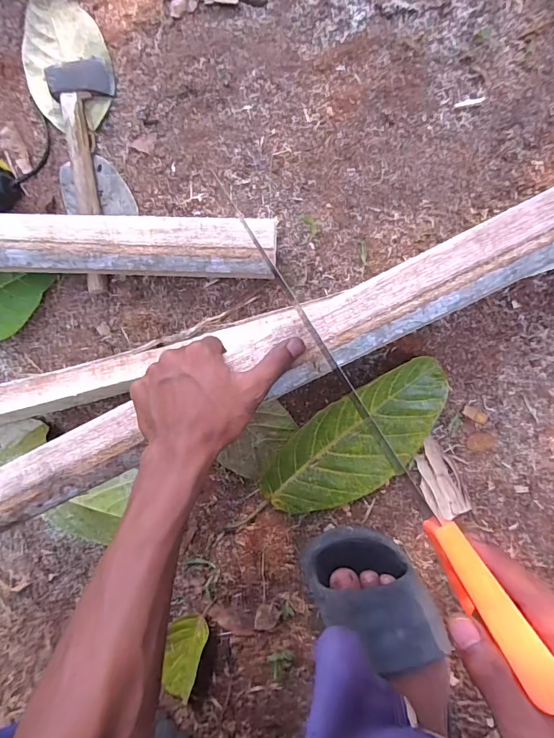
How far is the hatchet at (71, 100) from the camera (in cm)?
48.5
